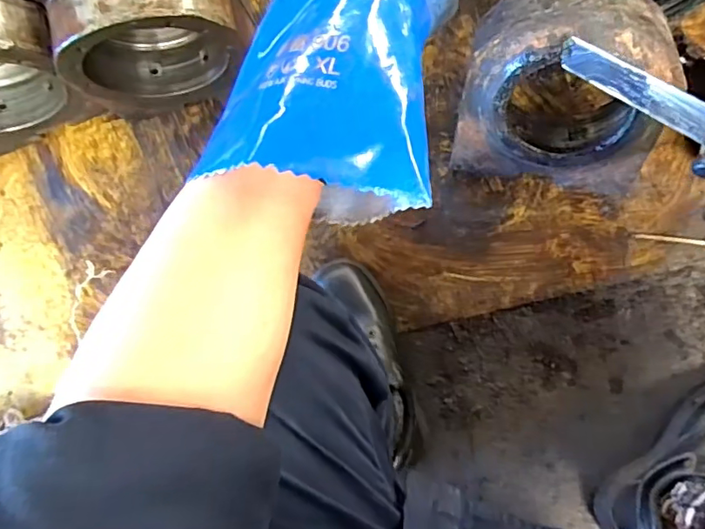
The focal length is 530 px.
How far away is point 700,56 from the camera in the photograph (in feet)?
2.276

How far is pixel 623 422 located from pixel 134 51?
2.642 feet

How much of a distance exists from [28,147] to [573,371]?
0.866 m

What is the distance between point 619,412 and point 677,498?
125mm

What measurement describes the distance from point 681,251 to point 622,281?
0.085 metres

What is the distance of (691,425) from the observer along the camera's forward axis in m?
0.669

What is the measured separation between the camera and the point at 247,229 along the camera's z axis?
0.811 ft

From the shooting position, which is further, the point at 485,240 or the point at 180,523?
the point at 485,240

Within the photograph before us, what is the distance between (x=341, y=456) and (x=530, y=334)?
0.458 metres

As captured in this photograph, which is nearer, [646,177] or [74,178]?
[646,177]

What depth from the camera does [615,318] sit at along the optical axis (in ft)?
2.366

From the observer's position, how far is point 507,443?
0.718m

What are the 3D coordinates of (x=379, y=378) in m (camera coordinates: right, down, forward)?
(0.019, 0.076, 0.379)

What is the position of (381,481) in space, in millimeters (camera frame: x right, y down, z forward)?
(20, 141, 374)

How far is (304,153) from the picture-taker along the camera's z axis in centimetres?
22.1

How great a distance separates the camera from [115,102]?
72.7 centimetres

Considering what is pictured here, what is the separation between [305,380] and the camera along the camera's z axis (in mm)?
327

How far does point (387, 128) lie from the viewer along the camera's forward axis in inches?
8.86

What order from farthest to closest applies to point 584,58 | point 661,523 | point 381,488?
point 661,523, point 584,58, point 381,488

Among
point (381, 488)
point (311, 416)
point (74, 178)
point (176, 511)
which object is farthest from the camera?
point (74, 178)

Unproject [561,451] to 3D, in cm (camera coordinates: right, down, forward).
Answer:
(27.6, 24.0, 72.6)

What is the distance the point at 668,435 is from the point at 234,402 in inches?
25.55
